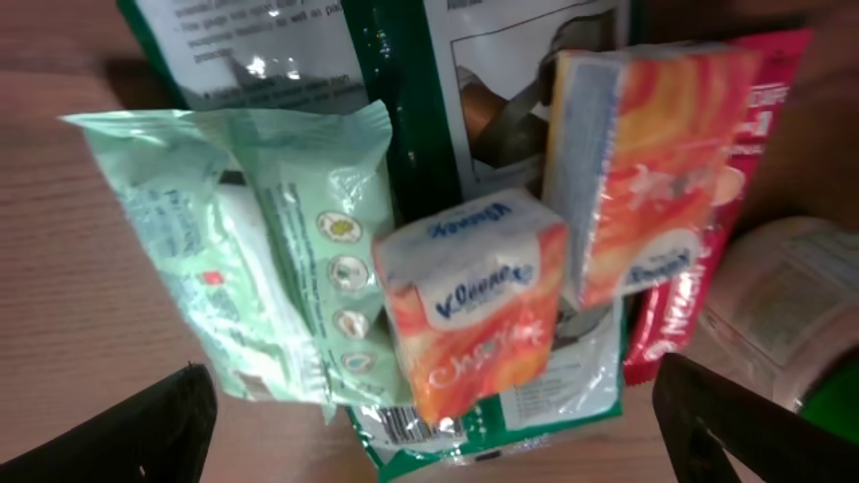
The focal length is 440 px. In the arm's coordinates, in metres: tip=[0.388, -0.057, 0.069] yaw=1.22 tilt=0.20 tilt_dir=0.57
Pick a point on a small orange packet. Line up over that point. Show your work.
Small orange packet: at (470, 263)
Where the gripper would land: (411, 323)
Offset right in the picture ~ 0.017 m
Offset up in the picture ~ 0.016 m
Picture right, in the arm's axes = (cos(yaw), sin(yaw)) = (cos(1.22), sin(1.22)) = (0.344, 0.939)
Picture up, in the arm's axes = (-sin(yaw), cos(yaw)) = (-0.939, 0.344)
Move = offset right * picture right + offset up * picture up = 0.017 * (0.344, 0.939) + 0.016 * (-0.939, 0.344) = (-0.009, 0.021) m
New position = tip + move = (0.388, -0.057) + (-0.009, 0.021) = (0.379, -0.036) m
Distance to move = sqrt((-0.009)**2 + 0.021**2) = 0.023 m
Lined up before moving (within 0.02 m)? 0.023 >= 0.02, so no
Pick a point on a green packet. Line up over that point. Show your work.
Green packet: at (248, 187)
Where the gripper would land: (411, 323)
Offset right in the picture ~ -0.039 m
Offset up in the picture ~ 0.033 m
Picture right, in the arm's axes = (cos(yaw), sin(yaw)) = (cos(1.22), sin(1.22)) = (0.344, 0.939)
Picture up, in the arm's axes = (-sin(yaw), cos(yaw)) = (-0.939, 0.344)
Move = offset right * picture right + offset up * picture up = -0.039 * (0.344, 0.939) + 0.033 * (-0.939, 0.344) = (-0.044, -0.025) m
New position = tip + move = (0.388, -0.057) + (-0.044, -0.025) = (0.344, -0.082) m
Distance to move = sqrt((-0.044)**2 + (-0.025)**2) = 0.051 m
Lined up before moving (within 0.02 m)? 0.051 >= 0.02, so no
